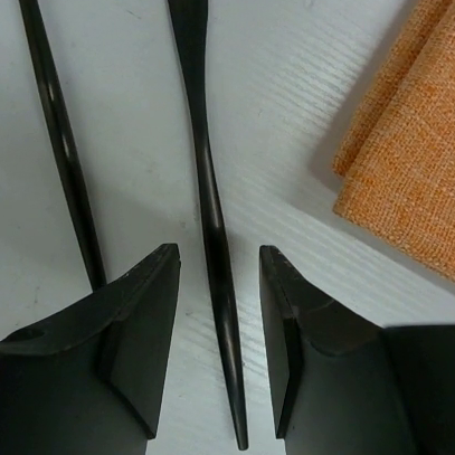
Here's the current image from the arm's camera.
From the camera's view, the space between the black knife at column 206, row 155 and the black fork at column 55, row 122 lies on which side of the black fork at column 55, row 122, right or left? right
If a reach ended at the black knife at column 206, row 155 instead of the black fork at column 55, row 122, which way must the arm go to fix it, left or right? left
